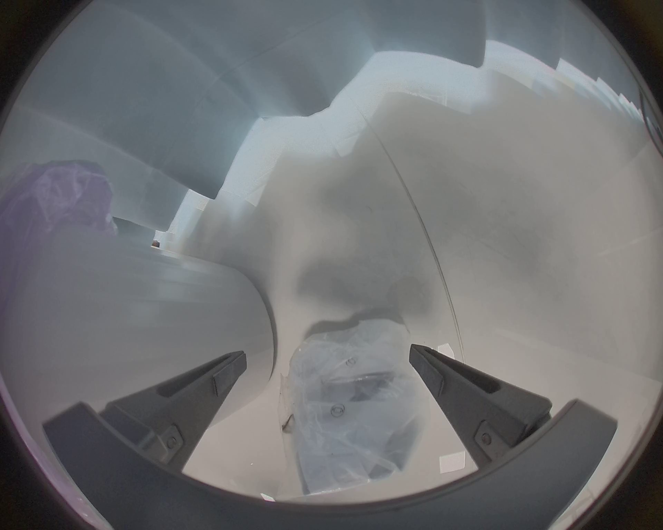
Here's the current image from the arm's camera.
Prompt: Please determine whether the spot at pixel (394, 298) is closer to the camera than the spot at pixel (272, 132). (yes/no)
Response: yes

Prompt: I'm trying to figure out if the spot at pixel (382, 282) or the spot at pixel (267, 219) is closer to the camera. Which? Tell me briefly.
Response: The nearer one is the spot at pixel (382, 282).

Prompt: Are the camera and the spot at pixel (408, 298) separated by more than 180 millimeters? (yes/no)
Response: no

